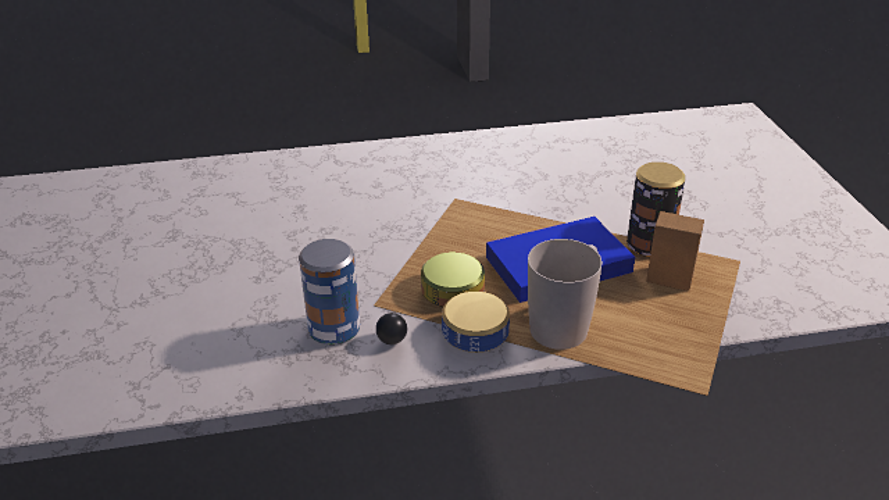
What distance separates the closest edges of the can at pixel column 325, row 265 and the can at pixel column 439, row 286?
about 95 mm
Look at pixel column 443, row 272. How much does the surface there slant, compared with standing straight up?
about 90 deg
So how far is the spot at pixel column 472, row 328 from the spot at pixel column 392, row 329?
about 98 mm
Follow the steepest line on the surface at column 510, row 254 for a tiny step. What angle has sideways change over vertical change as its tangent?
about 90 deg
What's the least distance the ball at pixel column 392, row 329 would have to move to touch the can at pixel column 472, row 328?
about 44 mm
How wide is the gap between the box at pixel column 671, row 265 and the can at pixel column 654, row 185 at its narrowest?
about 19 mm
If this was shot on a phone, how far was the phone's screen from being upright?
about 36 deg
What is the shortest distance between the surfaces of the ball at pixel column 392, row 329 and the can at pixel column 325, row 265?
about 25 mm
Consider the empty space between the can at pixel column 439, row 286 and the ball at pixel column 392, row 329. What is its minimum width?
about 64 mm
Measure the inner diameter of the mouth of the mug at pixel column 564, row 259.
about 86 mm
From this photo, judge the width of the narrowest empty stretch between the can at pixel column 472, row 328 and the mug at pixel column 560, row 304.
about 23 mm
